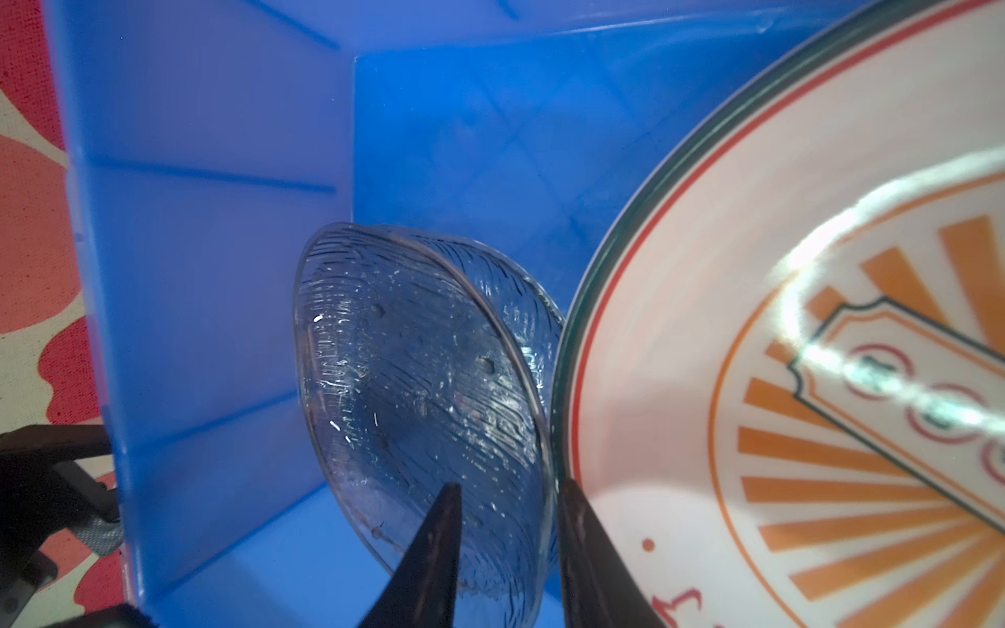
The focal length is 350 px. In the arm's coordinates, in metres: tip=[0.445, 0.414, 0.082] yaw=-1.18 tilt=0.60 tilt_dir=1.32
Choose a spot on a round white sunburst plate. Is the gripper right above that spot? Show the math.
Round white sunburst plate: pixel (780, 404)
Spot straight below the gripper: (504, 500)
Error right in the image ≈ 0.061 m
Error up in the image ≈ 0.028 m
Image right, in the arm's axes = (cos(yaw), sin(yaw)) = (cos(-1.18), sin(-1.18)) = (0.381, -0.925)
Image up, in the arm's axes = (-sin(yaw), cos(yaw)) = (0.925, 0.381)
Move = error right × image right + error up × image up = 0.061 × (0.381, -0.925) + 0.028 × (0.925, 0.381) = (0.049, -0.046) m
Goal = tip + move = (0.445, 0.414) + (0.049, -0.046) = (0.494, 0.368) m
Distance to move = √(0.049² + (-0.046)²) = 0.067 m
Lined up (within 0.02 m)? 0.067 ≥ 0.02, so no
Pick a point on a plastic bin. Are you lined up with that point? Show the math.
Plastic bin: pixel (256, 121)
Spot straight below the gripper: (504, 500)
Error right in the image ≈ -0.121 m
Error up in the image ≈ 0.114 m
Image right, in the arm's axes = (cos(yaw), sin(yaw)) = (cos(-1.18), sin(-1.18)) = (0.381, -0.925)
Image up, in the arm's axes = (-sin(yaw), cos(yaw)) = (0.925, 0.381)
Move = error right × image right + error up × image up = -0.121 × (0.381, -0.925) + 0.114 × (0.925, 0.381) = (0.059, 0.155) m
Goal = tip + move = (0.445, 0.414) + (0.059, 0.155) = (0.504, 0.569) m
Distance to move = √(0.059² + 0.155²) = 0.166 m
Lined up (within 0.02 m)? 0.166 ≥ 0.02, so no
